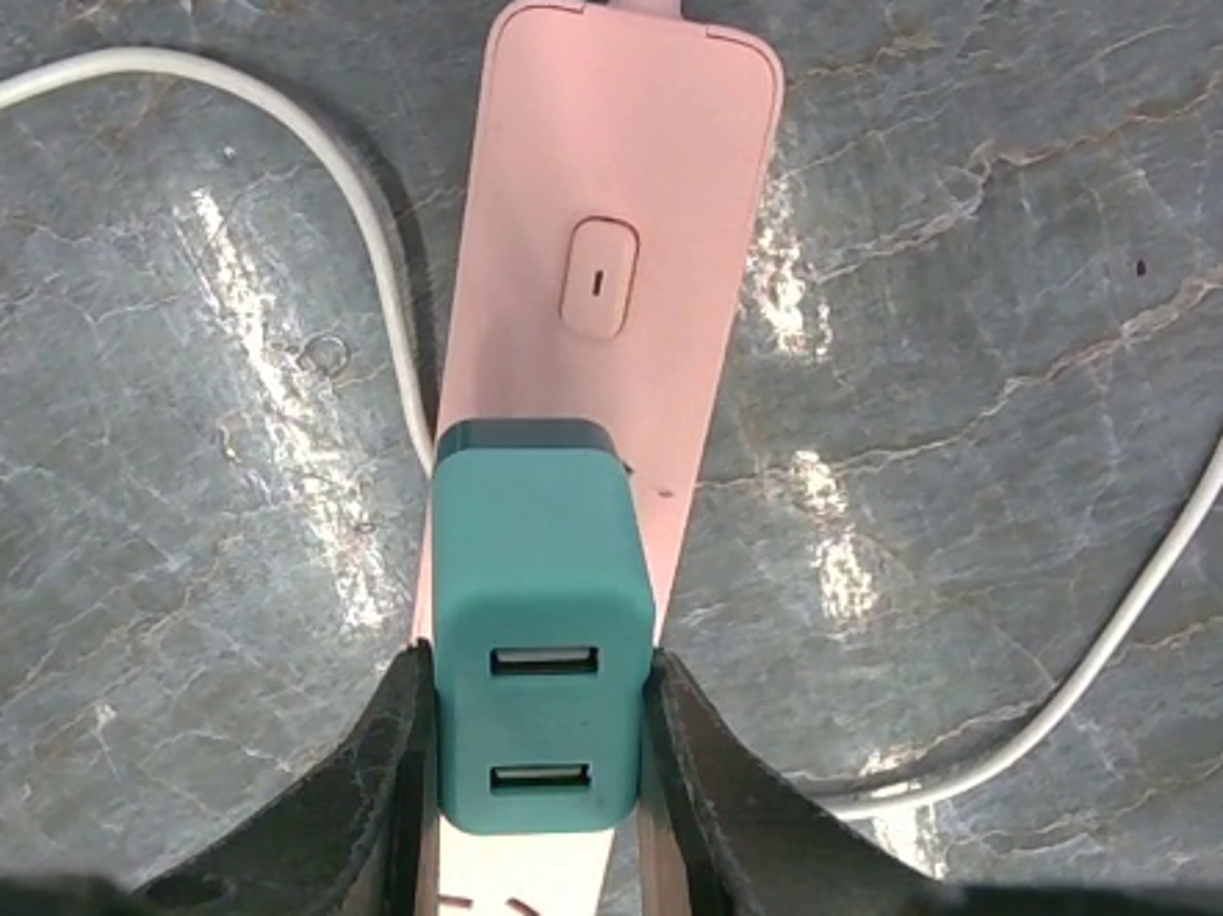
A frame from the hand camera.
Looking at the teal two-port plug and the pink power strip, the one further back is the pink power strip.
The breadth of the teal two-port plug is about 1.0 inches.
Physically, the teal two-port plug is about 2.2 inches in length.
